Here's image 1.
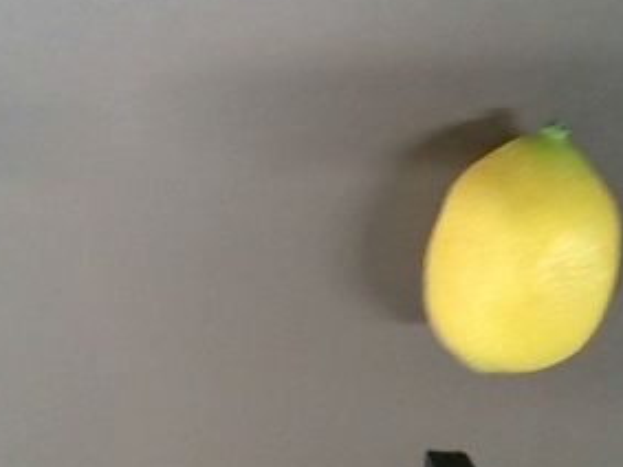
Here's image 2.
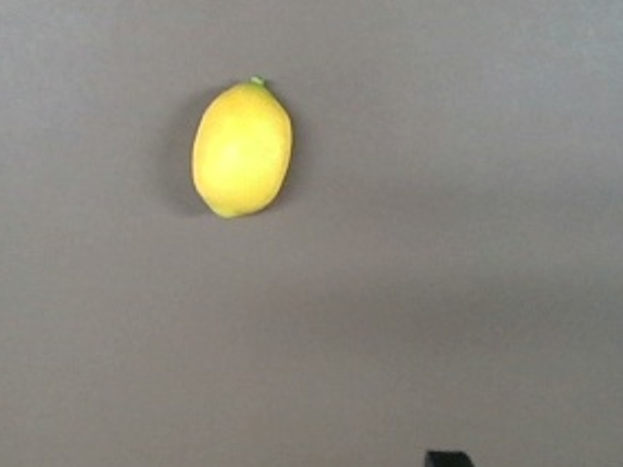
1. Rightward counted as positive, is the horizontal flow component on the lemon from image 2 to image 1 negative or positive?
positive
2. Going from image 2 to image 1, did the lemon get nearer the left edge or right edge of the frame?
right edge
